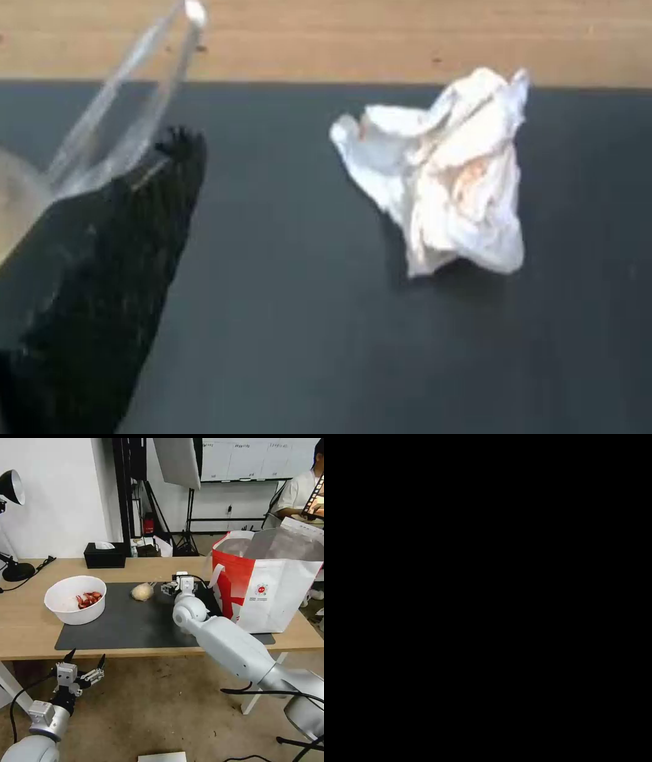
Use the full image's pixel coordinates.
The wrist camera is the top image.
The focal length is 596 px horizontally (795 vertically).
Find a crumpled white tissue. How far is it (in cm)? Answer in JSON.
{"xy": [448, 173], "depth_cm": 18.7}
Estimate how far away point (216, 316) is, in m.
0.18
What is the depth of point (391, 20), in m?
0.28
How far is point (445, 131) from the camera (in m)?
0.19
